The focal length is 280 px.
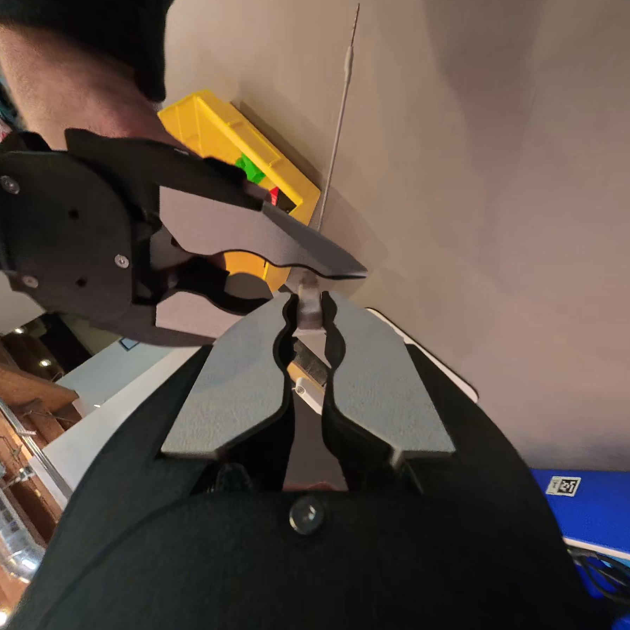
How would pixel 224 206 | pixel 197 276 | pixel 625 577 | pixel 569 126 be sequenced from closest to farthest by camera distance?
pixel 224 206
pixel 197 276
pixel 569 126
pixel 625 577

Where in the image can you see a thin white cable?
[341,120]

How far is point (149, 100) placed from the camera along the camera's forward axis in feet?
0.52

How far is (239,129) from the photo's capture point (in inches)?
14.15

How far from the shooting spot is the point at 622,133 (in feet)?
0.61

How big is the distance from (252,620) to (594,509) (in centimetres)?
46.7

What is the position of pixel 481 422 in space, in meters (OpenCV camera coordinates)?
(0.040, 0.026, 0.069)

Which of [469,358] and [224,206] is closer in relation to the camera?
[224,206]

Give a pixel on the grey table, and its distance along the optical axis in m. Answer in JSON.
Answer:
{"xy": [519, 164], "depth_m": 0.229}

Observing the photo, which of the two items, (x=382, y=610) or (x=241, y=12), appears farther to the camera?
(x=241, y=12)

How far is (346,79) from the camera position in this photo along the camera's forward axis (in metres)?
0.27

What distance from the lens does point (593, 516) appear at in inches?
12.54

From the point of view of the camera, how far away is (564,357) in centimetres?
30.4

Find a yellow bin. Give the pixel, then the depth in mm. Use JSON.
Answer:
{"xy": [220, 127], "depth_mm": 363}

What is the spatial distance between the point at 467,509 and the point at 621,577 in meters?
0.59

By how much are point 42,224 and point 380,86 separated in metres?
0.28

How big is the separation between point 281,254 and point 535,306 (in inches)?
11.24

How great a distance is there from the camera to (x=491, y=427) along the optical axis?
0.224 ft

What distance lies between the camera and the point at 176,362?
4654mm

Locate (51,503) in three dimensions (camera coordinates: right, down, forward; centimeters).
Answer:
(-299.2, 213.0, 309.9)
